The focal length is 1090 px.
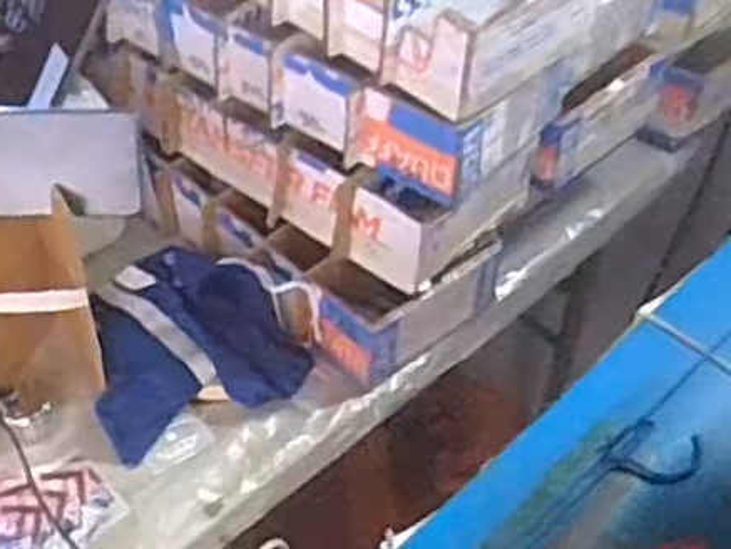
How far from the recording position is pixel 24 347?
0.899 metres

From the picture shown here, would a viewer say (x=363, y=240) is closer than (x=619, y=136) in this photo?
Yes

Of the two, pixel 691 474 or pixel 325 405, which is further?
pixel 325 405

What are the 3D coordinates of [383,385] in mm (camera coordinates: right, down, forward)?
(16, 97, 945)

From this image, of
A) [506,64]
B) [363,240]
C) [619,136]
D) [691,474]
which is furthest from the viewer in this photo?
[619,136]

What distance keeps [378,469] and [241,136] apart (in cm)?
92.1

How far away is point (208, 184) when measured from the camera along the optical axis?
0.990 metres

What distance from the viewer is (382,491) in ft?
5.659

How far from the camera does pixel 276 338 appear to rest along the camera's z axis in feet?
2.928

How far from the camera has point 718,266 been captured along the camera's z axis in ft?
2.430

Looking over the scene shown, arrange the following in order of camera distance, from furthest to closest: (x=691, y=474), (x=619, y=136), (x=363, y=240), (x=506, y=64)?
(x=619, y=136)
(x=363, y=240)
(x=506, y=64)
(x=691, y=474)

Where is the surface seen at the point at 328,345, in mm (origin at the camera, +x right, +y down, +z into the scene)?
(-31, 60, 915)

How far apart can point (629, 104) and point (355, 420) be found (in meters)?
0.377

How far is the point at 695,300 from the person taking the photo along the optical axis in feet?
2.404

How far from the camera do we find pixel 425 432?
185.8 cm

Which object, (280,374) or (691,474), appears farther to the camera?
(280,374)

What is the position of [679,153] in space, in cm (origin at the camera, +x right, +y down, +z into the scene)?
(33.7, -12.9, 119.4)

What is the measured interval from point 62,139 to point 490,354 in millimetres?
1368

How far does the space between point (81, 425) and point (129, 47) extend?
0.341 m

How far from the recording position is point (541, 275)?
1.036 m

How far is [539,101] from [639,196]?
0.314 metres

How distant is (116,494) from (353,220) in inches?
11.20

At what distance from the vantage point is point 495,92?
0.780 metres
